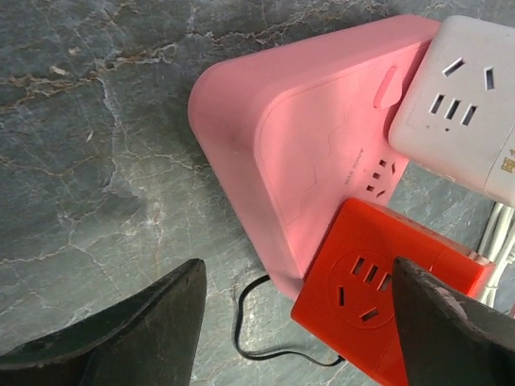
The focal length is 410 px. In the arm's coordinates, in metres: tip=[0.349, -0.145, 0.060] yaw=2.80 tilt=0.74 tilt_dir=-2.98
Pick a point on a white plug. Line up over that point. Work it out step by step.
White plug: pixel (483, 126)
Going straight down, the gripper lands at: (275, 249)
Offset right in the picture ≈ 0.065 m
Offset up in the picture ≈ 0.045 m
Picture right, in the arm's axes = (cos(yaw), sin(yaw)) = (cos(2.80), sin(2.80)) = (-0.942, 0.335)
Picture up, in the arm's axes = (-sin(yaw), cos(yaw)) = (-0.335, -0.942)
Move = offset right × picture right + offset up × picture up = 0.065 × (-0.942, 0.335) + 0.045 × (-0.335, -0.942) = (-0.076, -0.021) m
New position = tip + move = (0.349, -0.145) + (-0.076, -0.021) = (0.273, -0.166) m
Distance to move = √((-0.076)² + (-0.021)²) = 0.079 m
Lined up already (within 0.02 m)? 0.079 ≥ 0.02, so no
